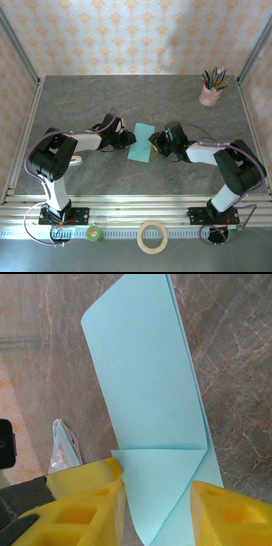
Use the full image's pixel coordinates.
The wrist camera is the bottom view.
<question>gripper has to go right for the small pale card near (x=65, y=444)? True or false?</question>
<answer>false</answer>
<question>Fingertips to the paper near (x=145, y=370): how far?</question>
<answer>7.4 cm.</answer>
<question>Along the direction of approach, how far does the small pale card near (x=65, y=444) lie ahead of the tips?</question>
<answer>Close to 18.5 cm.</answer>
